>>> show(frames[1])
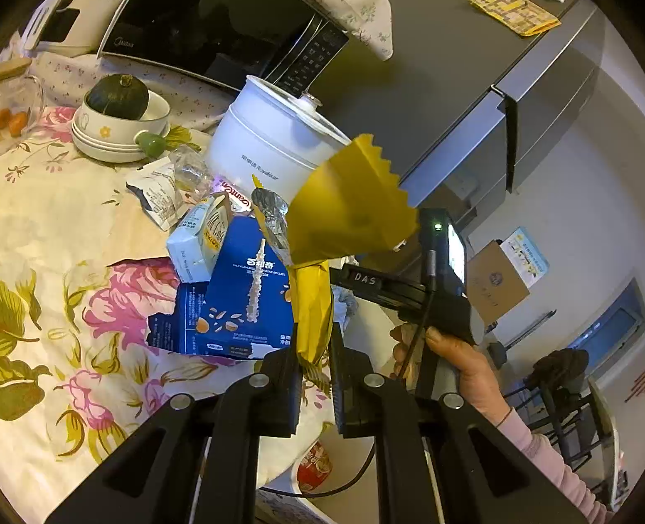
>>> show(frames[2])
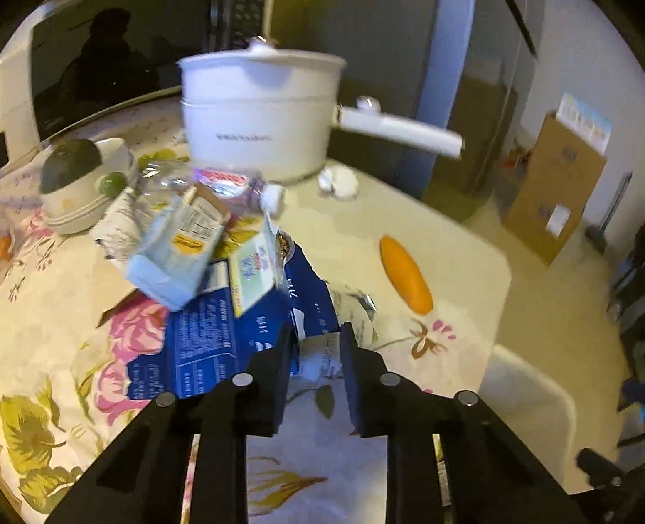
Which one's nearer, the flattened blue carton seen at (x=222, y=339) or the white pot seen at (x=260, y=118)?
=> the flattened blue carton
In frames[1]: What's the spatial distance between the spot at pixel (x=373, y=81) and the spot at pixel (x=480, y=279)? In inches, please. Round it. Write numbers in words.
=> thirty-nine inches
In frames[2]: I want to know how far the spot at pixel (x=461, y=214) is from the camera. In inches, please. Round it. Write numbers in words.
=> thirty-one inches
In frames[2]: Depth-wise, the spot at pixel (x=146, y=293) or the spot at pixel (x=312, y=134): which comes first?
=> the spot at pixel (x=146, y=293)
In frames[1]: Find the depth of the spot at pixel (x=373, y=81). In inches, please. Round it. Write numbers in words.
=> twenty-two inches
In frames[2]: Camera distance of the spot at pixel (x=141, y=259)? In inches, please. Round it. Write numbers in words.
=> five inches
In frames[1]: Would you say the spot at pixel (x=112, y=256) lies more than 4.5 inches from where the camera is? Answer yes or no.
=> yes
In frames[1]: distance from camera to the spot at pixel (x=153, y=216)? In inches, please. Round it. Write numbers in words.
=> eight inches
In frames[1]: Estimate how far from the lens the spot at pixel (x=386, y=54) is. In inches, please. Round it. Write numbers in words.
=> sixteen inches
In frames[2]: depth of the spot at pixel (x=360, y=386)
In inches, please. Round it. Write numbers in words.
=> three inches
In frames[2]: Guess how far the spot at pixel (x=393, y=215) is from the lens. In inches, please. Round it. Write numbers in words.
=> twelve inches
